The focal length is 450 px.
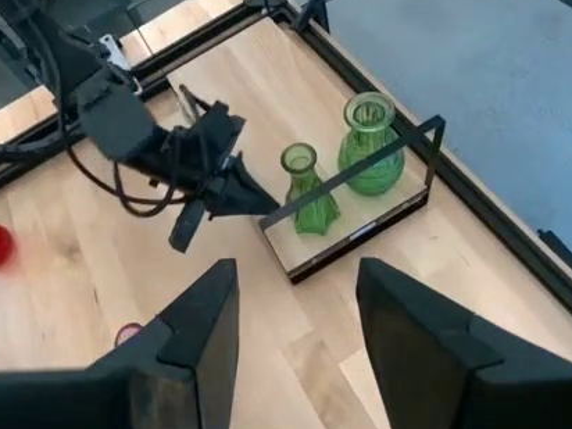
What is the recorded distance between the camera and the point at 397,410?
84 mm

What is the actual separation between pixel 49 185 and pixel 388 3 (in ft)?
5.793

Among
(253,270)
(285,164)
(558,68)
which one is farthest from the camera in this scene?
(558,68)

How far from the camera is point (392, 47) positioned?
6.131 ft

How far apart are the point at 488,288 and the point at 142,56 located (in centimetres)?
69.1

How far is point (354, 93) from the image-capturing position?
669 mm

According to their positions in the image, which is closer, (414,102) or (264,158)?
(264,158)

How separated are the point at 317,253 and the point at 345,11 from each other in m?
1.779

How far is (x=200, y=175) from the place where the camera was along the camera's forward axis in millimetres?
469

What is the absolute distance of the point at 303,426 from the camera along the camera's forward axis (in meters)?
0.503

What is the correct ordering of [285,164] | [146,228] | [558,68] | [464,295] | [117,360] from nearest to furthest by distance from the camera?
1. [117,360]
2. [285,164]
3. [464,295]
4. [146,228]
5. [558,68]

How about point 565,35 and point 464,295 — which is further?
point 565,35

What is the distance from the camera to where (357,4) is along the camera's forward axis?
2030mm

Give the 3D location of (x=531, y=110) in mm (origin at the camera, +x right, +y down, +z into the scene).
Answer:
(843, -361, 1612)

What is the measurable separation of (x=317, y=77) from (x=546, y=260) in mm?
382

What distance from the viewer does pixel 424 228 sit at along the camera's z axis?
1.908ft

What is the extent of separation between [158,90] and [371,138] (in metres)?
0.452

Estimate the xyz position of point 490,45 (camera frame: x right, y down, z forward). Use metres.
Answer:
(0.785, -0.654, 1.778)

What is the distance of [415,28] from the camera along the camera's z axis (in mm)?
1898

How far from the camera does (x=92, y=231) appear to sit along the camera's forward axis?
66.7cm

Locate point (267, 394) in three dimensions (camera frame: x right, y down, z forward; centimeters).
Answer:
(-2.3, 20.9, 52.4)

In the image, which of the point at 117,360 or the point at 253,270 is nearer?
the point at 117,360

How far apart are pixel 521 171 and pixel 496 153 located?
98 mm
